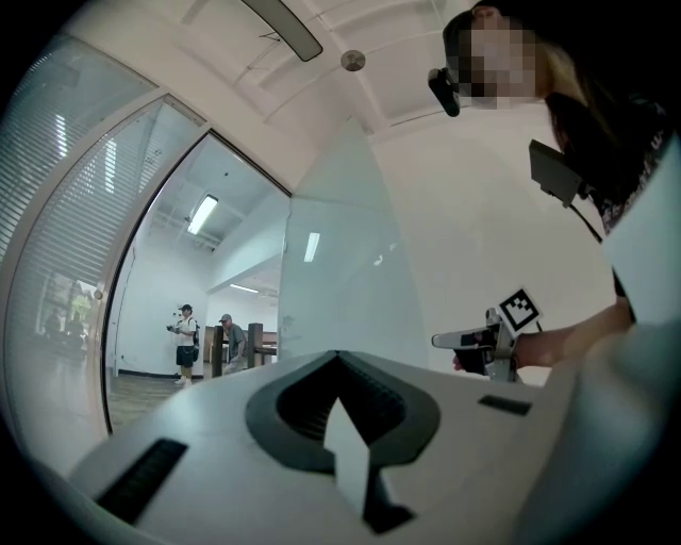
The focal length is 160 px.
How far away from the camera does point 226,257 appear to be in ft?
9.994

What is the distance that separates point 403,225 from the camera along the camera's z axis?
3.534 ft

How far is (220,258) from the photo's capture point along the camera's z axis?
3237 millimetres

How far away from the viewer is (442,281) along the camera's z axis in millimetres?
839

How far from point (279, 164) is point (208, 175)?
2.106m

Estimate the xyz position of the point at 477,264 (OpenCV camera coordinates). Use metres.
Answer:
(0.789, -0.043, 0.749)

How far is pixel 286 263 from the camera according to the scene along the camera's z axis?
41.06 inches

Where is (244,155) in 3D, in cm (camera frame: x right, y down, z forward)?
(-72.2, -88.5, 95.6)

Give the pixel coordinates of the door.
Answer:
[342, 278]

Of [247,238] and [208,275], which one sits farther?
[208,275]

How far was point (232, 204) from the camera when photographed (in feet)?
9.238

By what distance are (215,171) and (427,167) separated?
3202 millimetres

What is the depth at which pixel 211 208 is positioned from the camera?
2022 mm

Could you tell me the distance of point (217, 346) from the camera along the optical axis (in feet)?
7.700

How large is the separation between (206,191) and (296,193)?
102.23 inches

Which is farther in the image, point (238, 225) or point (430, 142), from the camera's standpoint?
point (238, 225)

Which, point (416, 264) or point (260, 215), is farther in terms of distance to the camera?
point (260, 215)

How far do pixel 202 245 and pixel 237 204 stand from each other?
5.822 feet
